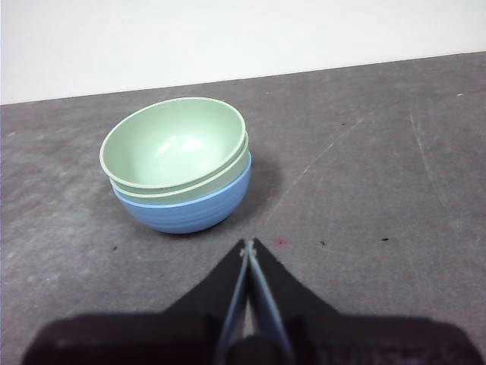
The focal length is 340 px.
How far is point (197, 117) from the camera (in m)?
0.368
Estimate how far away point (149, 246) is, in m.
0.328
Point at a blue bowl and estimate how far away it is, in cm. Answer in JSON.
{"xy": [187, 217], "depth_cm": 29.3}
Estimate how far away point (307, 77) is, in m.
0.703
